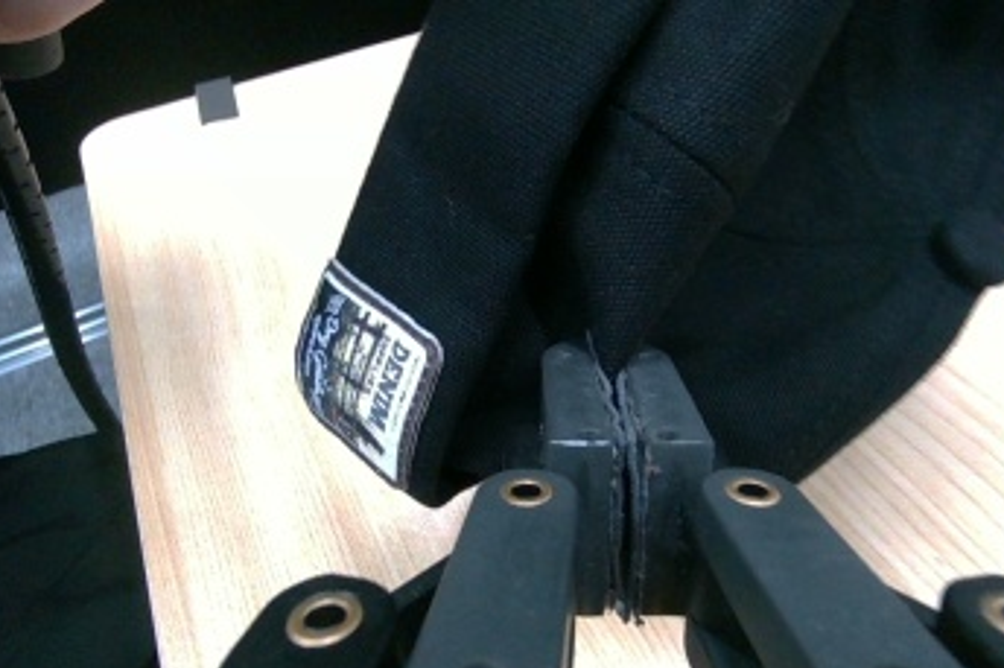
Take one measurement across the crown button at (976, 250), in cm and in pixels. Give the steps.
True span ≈ 1.6 cm
Opposite edges: (958, 218), (995, 284)
Apparent span = √((995 - 958)² + (284 - 218)²) = 76 px
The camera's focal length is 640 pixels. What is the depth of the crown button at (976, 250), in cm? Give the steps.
Distance = focal length × true span / apparent span = 640 × 1.6 / 76 = 13.5 cm
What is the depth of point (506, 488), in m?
0.070
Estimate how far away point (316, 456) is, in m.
0.203
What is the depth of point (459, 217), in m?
0.090
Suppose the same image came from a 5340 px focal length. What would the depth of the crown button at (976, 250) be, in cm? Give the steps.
Distance = focal length × true span / apparent span = 5340 × 1.6 / 76 = 112.4 cm
